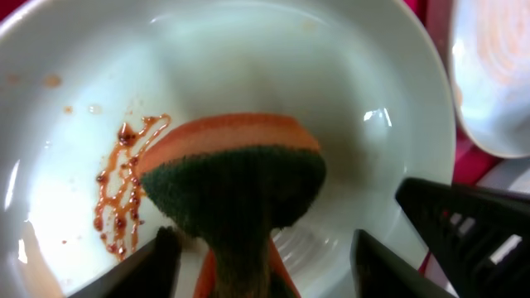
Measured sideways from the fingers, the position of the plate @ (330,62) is 2.6cm to the right.
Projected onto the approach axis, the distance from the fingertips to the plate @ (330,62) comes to 4.1cm.
